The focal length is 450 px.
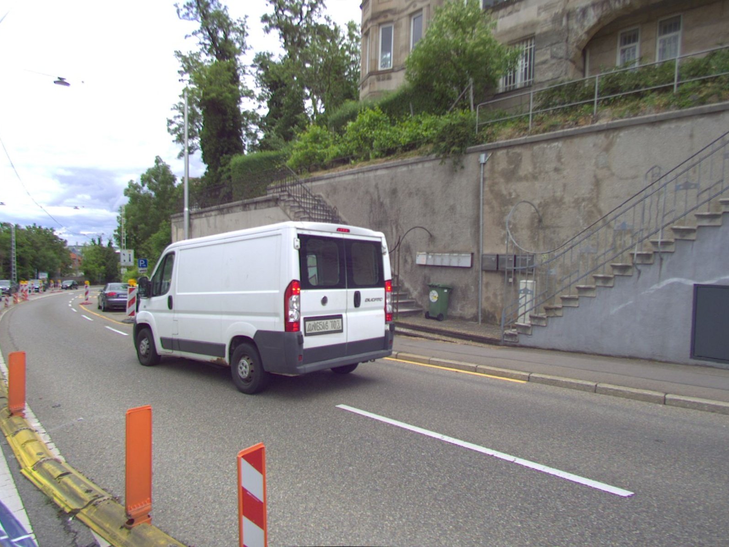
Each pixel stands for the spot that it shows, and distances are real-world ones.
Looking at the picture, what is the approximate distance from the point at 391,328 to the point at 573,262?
587 cm

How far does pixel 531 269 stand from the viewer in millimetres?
10311

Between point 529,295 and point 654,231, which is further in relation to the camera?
point 529,295

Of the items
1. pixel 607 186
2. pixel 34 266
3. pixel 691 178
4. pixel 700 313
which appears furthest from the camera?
pixel 34 266

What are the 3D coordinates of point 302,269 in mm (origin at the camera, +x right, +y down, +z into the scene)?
(-704, -46, 5121)

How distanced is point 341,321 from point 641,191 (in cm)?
700

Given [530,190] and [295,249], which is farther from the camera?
[530,190]

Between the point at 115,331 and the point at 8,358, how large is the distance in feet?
14.5

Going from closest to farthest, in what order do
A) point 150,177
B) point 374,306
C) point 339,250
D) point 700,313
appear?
point 339,250, point 374,306, point 700,313, point 150,177

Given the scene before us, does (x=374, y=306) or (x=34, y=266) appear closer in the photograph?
(x=374, y=306)

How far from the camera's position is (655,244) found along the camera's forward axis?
7.31 metres

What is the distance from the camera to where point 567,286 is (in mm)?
9836

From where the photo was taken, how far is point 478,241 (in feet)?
36.7

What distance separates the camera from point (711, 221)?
809 centimetres

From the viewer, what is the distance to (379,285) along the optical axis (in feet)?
17.6

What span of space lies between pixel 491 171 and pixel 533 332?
4009 millimetres

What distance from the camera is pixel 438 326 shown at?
6.07m

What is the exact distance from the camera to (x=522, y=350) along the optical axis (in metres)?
8.43

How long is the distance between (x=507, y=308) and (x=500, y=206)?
91.2 inches

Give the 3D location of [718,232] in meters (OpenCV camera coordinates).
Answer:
(5.11, -0.58, 6.81)

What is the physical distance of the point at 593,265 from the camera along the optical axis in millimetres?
9415

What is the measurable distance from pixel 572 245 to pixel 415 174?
4.58 m

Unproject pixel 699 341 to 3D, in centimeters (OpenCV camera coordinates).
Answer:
(496, 97, 698)
